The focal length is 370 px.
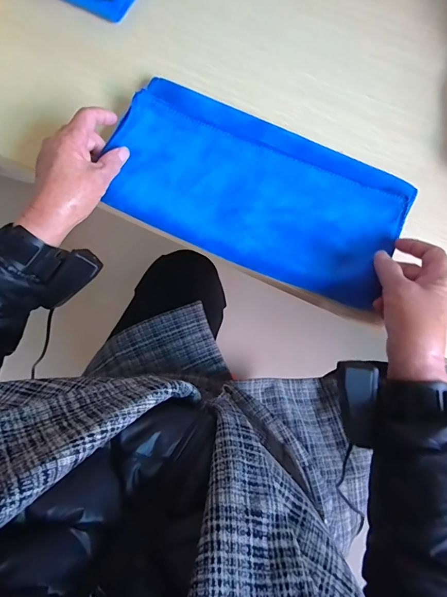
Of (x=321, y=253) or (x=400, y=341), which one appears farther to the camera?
(x=321, y=253)

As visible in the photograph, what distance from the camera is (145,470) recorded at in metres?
0.207

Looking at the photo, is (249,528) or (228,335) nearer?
(249,528)

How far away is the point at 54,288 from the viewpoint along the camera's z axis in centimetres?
36.4

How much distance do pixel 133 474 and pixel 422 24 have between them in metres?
0.631

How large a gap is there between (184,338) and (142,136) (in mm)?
275

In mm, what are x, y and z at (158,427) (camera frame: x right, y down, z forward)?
(-39, 77, 218)

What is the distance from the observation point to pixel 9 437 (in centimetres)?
18.4

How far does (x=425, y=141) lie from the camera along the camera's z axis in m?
0.435

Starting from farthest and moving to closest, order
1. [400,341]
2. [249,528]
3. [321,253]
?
[321,253], [400,341], [249,528]

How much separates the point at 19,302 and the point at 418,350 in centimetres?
35.5

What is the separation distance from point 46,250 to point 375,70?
1.445 feet

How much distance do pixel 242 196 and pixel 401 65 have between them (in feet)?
0.909

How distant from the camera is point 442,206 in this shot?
16.55 inches

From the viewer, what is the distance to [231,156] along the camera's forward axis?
0.413 m

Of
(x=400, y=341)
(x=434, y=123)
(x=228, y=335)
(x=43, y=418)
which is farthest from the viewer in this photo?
(x=228, y=335)

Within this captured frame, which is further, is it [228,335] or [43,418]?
[228,335]

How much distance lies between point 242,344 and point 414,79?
807 millimetres

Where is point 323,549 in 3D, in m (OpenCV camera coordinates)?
(0.051, 0.129, 0.188)

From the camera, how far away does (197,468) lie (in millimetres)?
212

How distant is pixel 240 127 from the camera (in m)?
0.426

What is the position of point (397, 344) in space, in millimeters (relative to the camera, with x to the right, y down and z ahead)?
(148, 39, 310)

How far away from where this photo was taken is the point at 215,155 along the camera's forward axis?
415 mm
